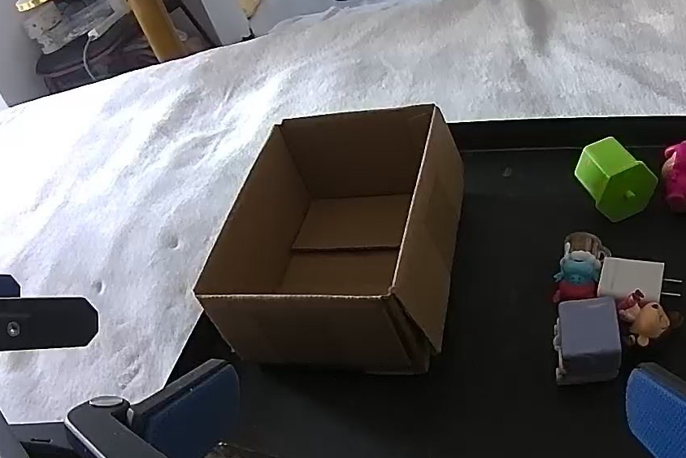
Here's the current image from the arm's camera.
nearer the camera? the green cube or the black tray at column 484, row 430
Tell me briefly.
It looks like the black tray is nearer.
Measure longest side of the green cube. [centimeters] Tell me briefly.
It measures roughly 6.3 centimetres.
